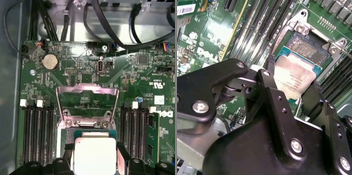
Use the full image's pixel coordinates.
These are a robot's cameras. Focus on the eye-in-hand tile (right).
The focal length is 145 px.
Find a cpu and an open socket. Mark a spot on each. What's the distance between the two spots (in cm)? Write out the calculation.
Cpu: pixel (295, 81), depth ≈ 14.6 cm
Open socket: pixel (308, 49), depth ≈ 16.7 cm
Offset in the image plane ≈ 4.2 cm
Depth offset = 16.7 − 14.6 = 2.1 cm
Straight-line distance = √(offset in the image plane² + depth offset²) = √(4.2² + 2.1²) = 4.7 cm
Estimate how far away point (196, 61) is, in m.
0.18
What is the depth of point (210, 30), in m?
0.16
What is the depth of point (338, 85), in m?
0.20
